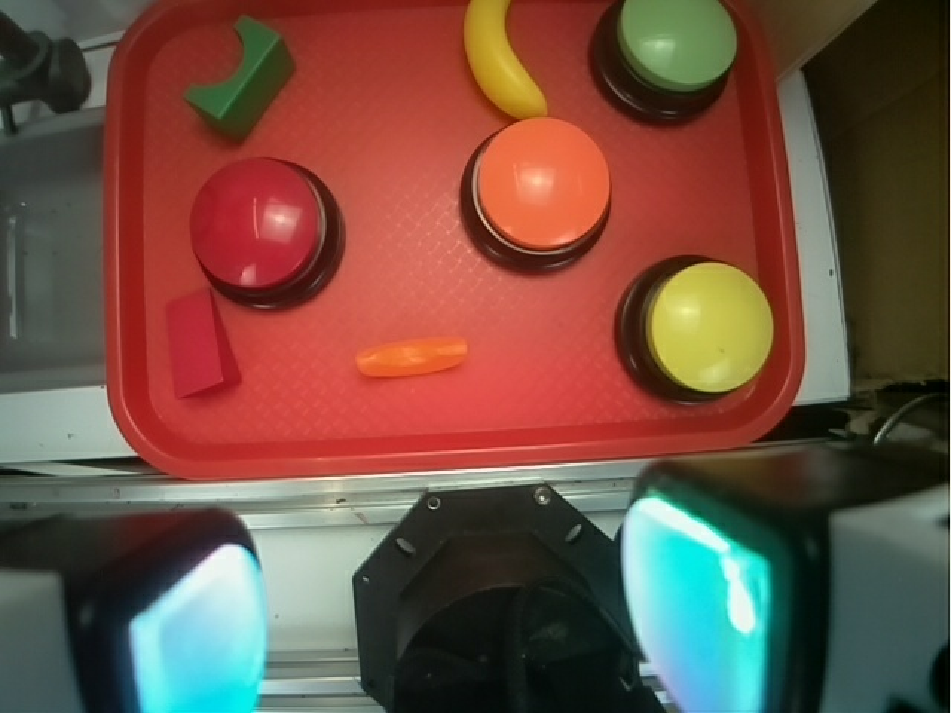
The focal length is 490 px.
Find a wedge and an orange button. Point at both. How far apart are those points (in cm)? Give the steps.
Wedge: at (204, 348), depth: about 26.8 cm
Orange button: at (538, 186), depth: about 25.3 cm
Difference in the image plane: about 20.1 cm
Depth difference = 26.8 - 25.3 = 1.5 cm
Straight-line distance = sqrt(difference in the image plane^2 + depth difference^2) = sqrt(20.1^2 + 1.5^2) = 20.2 cm
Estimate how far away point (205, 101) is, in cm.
26.3
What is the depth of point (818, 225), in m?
0.298
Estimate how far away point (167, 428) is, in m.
0.280
